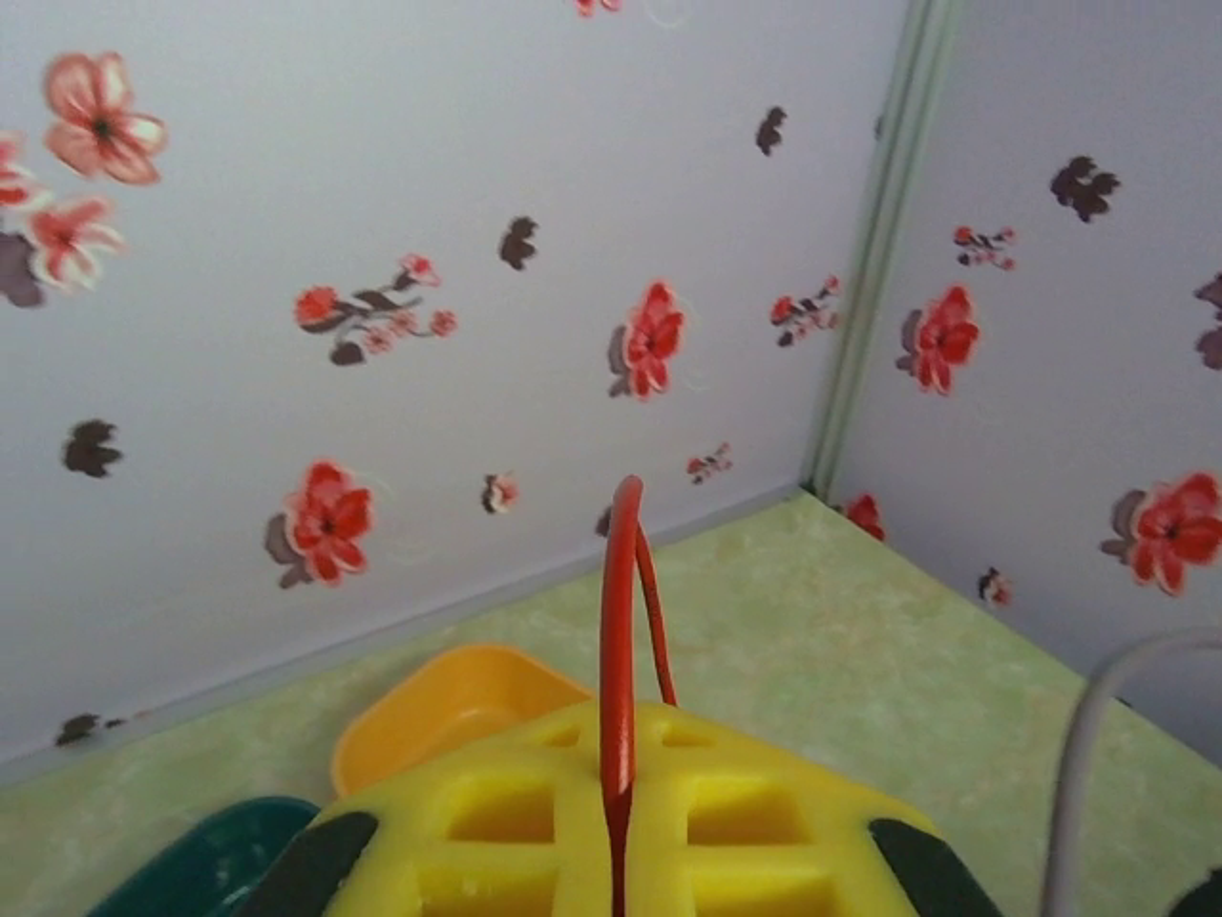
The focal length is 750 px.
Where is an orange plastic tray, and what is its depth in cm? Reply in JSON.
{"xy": [472, 692], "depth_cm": 57.9}
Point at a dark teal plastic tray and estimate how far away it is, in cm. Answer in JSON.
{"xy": [205, 874], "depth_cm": 43.4}
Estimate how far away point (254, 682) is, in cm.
61.9
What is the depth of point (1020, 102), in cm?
67.5
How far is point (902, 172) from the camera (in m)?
0.763
